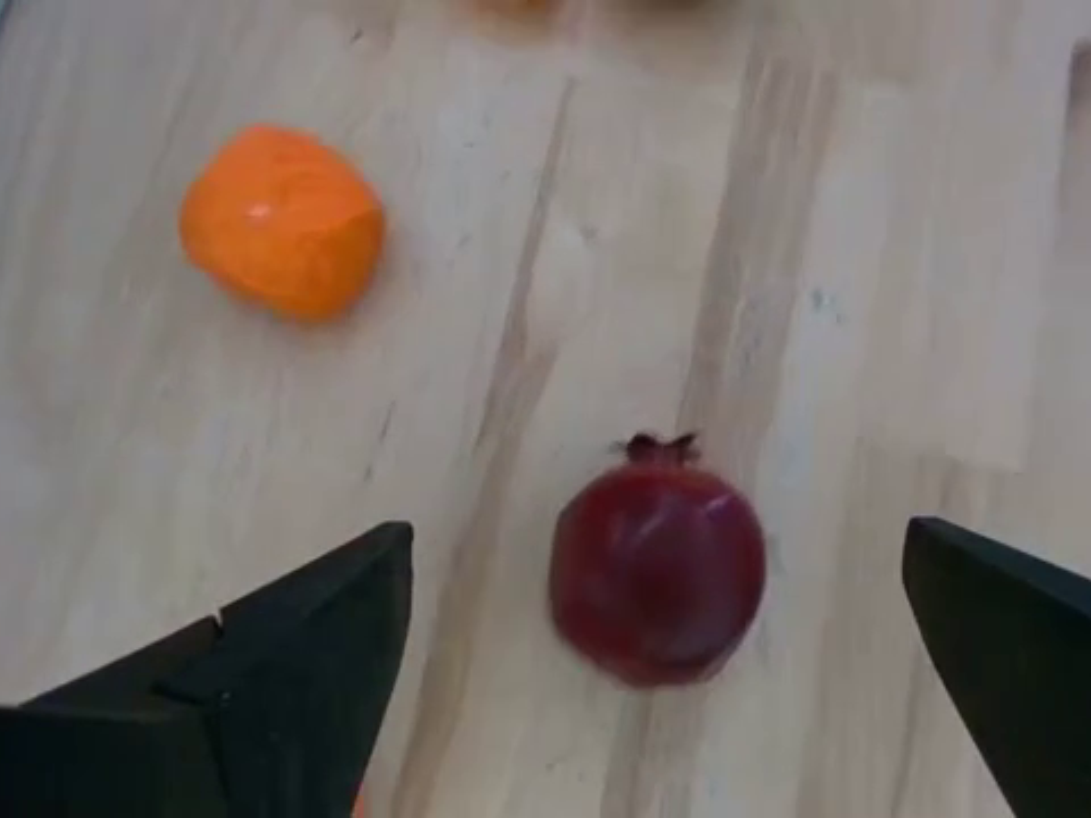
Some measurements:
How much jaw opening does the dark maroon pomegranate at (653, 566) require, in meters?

around 0.04 meters

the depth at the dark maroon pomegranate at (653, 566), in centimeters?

around 14 centimeters

